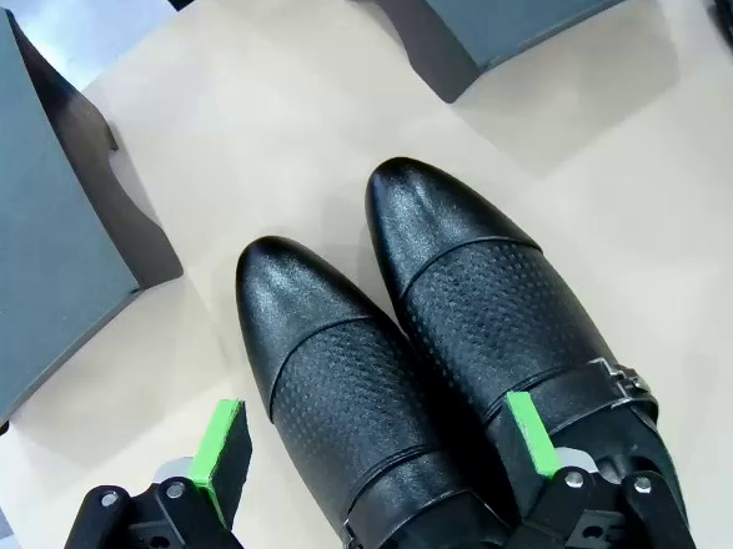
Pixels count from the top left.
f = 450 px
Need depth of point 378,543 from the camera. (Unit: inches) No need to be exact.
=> 6
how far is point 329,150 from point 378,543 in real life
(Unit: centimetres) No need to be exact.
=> 22
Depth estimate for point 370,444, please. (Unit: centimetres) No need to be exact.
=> 18
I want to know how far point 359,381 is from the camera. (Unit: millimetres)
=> 195
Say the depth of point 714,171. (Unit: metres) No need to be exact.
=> 0.24
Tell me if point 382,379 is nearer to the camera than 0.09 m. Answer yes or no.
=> No.
